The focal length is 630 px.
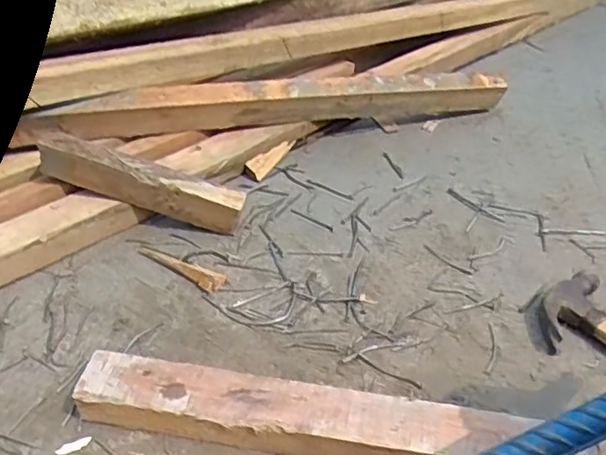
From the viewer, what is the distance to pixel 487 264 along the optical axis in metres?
0.789

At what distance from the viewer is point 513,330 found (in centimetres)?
70.9

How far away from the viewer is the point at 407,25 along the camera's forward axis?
1080mm

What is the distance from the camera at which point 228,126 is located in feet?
3.024

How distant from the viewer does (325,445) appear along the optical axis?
0.553 meters

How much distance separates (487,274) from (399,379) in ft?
0.675

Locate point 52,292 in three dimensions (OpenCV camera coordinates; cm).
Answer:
(-29.5, 7.7, 73.6)

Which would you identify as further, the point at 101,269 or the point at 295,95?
the point at 295,95

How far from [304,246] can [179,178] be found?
0.592 feet

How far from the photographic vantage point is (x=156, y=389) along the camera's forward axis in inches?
22.89

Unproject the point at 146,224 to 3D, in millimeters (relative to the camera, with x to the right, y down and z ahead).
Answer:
(-210, -4, 838)

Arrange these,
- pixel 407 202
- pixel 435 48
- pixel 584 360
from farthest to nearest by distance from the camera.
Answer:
pixel 435 48 → pixel 407 202 → pixel 584 360

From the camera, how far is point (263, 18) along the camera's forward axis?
1085 millimetres

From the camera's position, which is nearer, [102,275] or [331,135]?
[102,275]

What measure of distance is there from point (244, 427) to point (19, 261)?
36.5 centimetres

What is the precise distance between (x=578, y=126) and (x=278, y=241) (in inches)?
21.62

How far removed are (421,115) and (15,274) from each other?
65.8 centimetres

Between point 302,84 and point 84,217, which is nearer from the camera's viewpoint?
point 84,217

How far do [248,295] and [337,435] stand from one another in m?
0.238

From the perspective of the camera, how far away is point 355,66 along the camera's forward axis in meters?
1.114

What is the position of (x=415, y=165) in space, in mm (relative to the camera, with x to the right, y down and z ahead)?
(177, -97, 980)

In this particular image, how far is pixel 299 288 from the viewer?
746mm

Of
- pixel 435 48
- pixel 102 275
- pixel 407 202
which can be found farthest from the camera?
pixel 435 48
